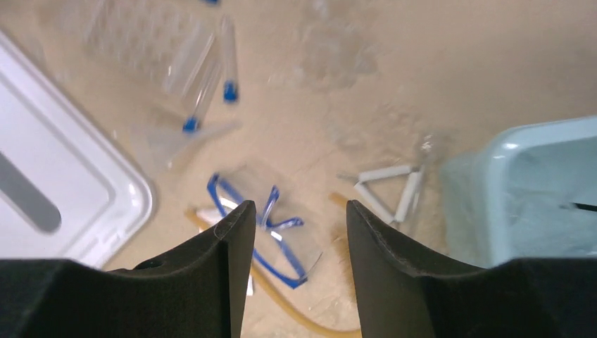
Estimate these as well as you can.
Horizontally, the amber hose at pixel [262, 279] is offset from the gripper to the left.
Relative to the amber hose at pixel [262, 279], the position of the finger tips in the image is higher.
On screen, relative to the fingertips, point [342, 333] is lower.
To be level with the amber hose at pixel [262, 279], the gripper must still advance 4 centimetres.
